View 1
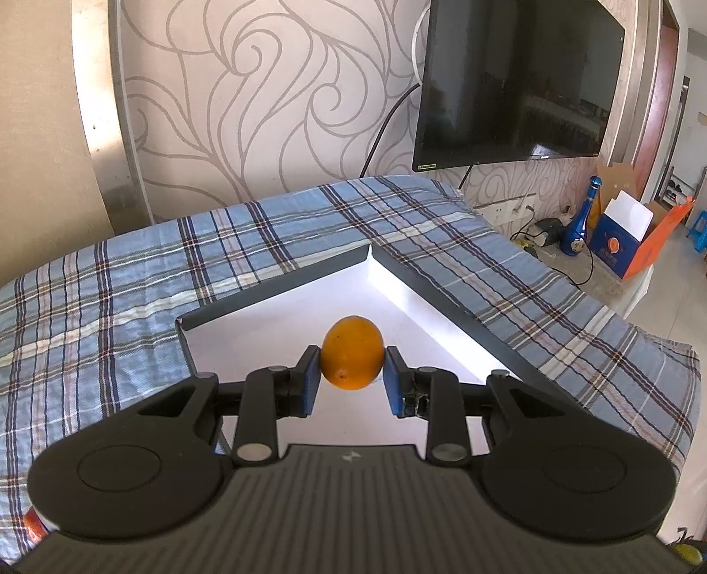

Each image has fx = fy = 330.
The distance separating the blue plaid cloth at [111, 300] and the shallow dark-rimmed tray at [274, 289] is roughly 18 cm.
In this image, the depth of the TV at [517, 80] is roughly 54 cm.
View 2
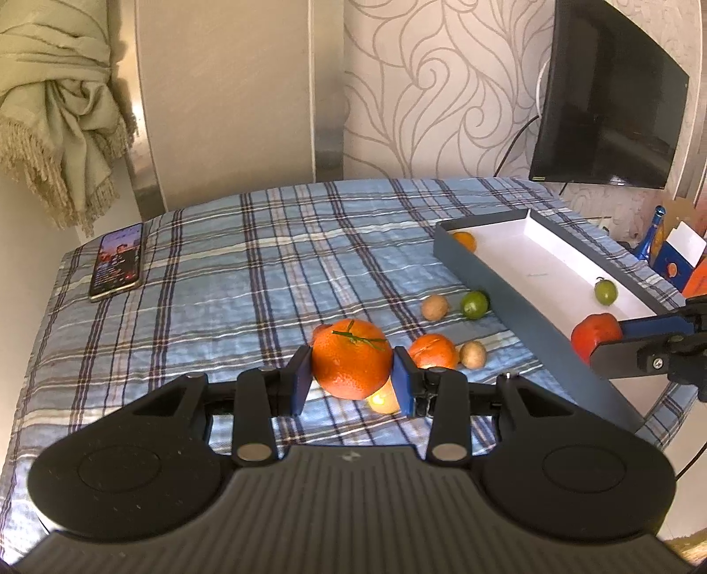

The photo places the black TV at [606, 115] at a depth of 61 cm.
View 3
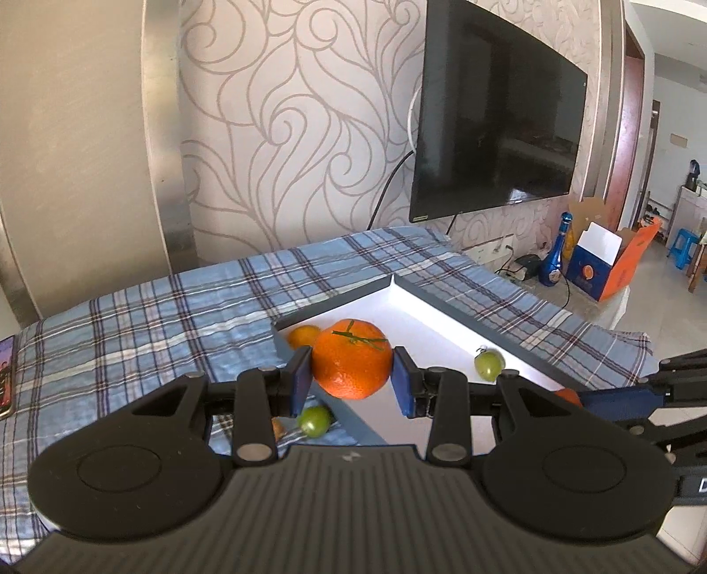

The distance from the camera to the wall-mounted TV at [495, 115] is 71 cm.
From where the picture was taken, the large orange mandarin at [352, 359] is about 13 cm away.
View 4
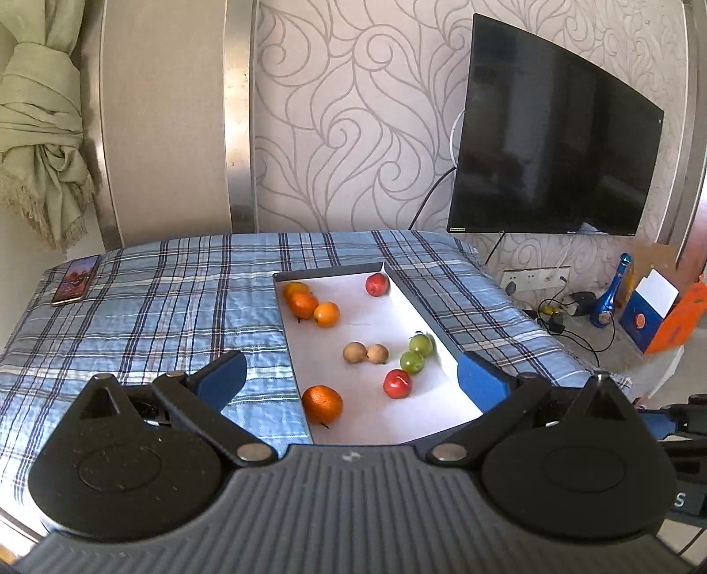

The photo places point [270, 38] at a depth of 54 cm.
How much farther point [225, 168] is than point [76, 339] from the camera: 27 cm.
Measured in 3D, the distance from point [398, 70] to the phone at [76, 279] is 80 cm.
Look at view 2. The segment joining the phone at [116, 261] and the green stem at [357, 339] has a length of 39 cm.
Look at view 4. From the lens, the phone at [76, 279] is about 47 cm away.
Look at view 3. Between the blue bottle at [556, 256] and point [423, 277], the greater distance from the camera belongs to the blue bottle at [556, 256].
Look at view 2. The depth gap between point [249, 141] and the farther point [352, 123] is 8 cm.
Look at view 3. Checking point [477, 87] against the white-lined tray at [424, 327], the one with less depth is the white-lined tray at [424, 327].
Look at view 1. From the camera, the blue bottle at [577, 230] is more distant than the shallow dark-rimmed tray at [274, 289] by 73 cm.
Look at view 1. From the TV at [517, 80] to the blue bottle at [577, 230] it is 68 cm.
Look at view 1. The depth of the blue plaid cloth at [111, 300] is 26 cm.
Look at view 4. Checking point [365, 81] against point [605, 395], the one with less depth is point [605, 395].
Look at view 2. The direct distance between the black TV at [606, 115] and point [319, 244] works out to 84 cm.
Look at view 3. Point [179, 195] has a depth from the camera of 46 cm.
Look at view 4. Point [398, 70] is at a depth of 63 cm.
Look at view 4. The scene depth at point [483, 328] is 44 cm.
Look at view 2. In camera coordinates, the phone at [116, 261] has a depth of 36 cm.
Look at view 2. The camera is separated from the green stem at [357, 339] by 14 cm.
